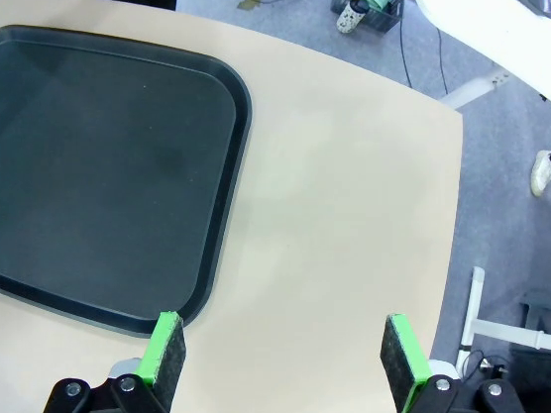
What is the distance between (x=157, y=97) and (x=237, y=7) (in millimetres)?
1197

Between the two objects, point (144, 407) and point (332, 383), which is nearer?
point (144, 407)

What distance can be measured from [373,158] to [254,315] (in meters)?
0.200

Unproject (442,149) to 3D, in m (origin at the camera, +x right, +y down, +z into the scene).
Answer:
(0.197, -0.069, 0.389)

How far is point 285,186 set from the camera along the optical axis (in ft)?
1.124

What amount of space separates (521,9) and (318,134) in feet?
1.742

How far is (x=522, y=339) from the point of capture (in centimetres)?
101.1

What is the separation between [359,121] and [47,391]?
1.406ft

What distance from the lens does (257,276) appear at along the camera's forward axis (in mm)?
326

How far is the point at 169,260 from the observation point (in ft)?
1.007

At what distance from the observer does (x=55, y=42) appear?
30.4 cm

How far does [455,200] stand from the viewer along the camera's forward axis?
0.384m

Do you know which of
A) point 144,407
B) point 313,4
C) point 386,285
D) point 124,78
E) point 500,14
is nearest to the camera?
point 144,407

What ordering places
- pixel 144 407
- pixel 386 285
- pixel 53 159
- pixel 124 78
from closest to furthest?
pixel 144 407 → pixel 53 159 → pixel 124 78 → pixel 386 285

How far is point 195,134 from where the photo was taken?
32.6 centimetres

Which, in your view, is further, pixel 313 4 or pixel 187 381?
pixel 313 4

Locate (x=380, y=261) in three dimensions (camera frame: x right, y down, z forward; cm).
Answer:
(10.7, 5.7, 35.3)

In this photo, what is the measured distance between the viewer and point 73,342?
281 mm

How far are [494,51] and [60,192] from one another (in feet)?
1.996

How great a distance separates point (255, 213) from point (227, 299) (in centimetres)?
8.4

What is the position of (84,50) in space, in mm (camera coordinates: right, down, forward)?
(-200, -163, 312)

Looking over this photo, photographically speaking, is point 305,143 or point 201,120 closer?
point 201,120

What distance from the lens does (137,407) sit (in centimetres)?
7.7
